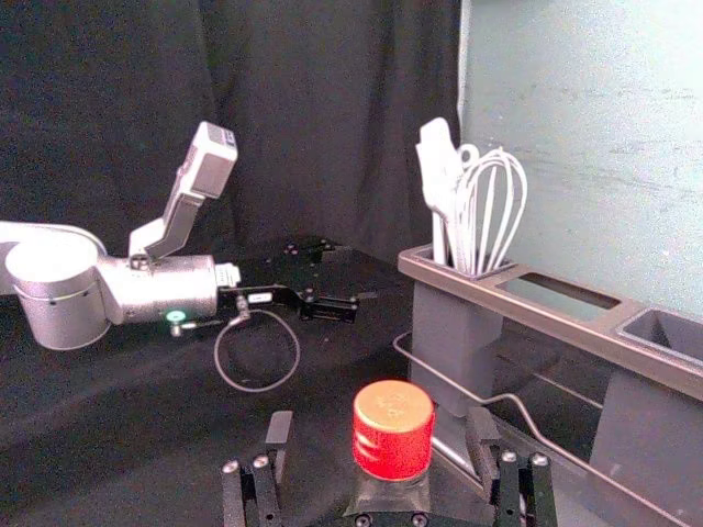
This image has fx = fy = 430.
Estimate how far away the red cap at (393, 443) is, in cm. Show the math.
Physical span: about 3.5 cm
Opposite edges: (392, 479), (395, 380)
Span in pixels = sqrt((395 - 392)^2 + (479 - 380)^2) = 99 px
Distance from the camera = focal length * physical span / span in pixels = 430 * 3.5 / 99 = 15.2 cm
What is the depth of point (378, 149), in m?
0.905
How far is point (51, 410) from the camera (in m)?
0.408
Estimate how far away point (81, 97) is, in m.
0.656
